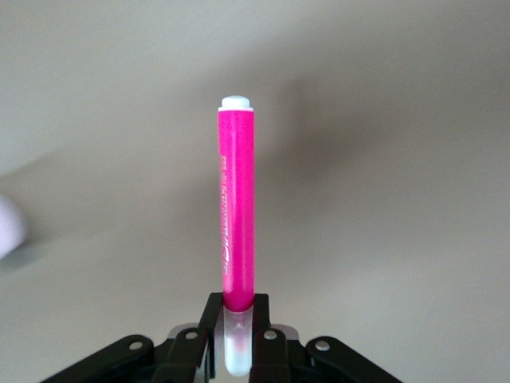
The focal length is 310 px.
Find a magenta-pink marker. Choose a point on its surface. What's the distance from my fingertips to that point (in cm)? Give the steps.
Where the fingertips would meet: at (238, 311), depth ~ 16.4 cm
Magenta-pink marker: at (236, 116), depth ~ 13.2 cm
Forward = object depth - fingertip depth = 13.2 - 16.4 = -3.2 cm
Right of the fingertips ~ 0.1 cm
Down from the fingertips ~ -9.6 cm
Total distance = sqrt(forward**2 + right**2 + down**2) = sqrt((-3.2)**2 + 0.1**2 + (-9.6)**2) = 10.1 cm
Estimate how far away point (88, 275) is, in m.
0.352
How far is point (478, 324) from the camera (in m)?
0.379
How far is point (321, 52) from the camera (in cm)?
23.2
